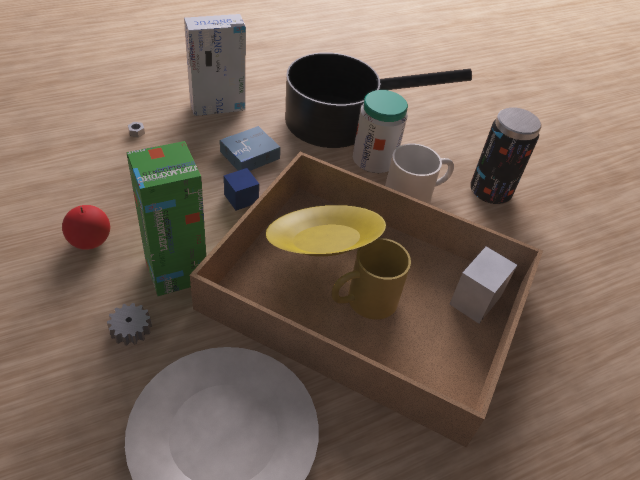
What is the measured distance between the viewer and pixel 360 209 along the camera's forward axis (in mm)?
907

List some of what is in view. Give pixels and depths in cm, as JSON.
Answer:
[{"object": "jar", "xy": [505, 155], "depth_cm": 96.6}]

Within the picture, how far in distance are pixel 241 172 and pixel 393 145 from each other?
0.854 ft

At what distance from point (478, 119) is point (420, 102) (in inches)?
4.75

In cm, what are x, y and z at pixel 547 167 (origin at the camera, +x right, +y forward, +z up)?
(42.3, 113.1, 13.5)

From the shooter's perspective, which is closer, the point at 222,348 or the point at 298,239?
the point at 222,348

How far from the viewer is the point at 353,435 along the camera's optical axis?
73.8 centimetres

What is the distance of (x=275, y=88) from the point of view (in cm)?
122.0

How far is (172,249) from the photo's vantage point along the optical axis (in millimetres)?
793

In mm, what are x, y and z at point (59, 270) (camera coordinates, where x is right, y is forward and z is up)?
(-370, 863, -43)

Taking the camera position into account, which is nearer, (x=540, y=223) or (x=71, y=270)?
(x=71, y=270)

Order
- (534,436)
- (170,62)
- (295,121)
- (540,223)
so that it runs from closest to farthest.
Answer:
(534,436) → (540,223) → (295,121) → (170,62)

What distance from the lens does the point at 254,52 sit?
4.276 feet

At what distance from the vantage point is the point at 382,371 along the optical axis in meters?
0.720

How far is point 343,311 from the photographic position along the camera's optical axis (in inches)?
33.80

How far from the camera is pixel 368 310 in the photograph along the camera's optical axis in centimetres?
84.2

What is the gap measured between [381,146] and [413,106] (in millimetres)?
246

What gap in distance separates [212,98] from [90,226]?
37.7cm
